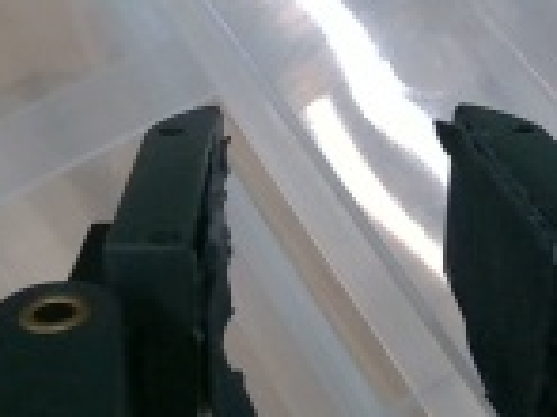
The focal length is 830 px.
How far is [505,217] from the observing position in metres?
0.082

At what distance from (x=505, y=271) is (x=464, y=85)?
0.848ft

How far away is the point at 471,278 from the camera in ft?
0.304

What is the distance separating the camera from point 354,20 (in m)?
0.343

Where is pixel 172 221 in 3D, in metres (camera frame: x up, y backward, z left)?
(-0.001, -0.078, 0.010)

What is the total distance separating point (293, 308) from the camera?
0.976 feet

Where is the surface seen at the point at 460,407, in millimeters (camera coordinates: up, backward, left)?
(-66, -287, -61)

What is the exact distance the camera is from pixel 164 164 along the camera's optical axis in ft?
0.294

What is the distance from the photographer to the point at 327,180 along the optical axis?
12.41 inches

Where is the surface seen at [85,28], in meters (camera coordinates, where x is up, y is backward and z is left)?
(0.077, -0.343, 0.082)

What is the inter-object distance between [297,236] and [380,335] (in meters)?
0.046

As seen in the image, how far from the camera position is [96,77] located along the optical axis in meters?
0.334

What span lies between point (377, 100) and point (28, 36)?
0.488ft

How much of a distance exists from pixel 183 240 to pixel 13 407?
2.2cm

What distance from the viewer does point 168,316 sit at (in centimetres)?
7.6

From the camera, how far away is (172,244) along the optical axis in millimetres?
74
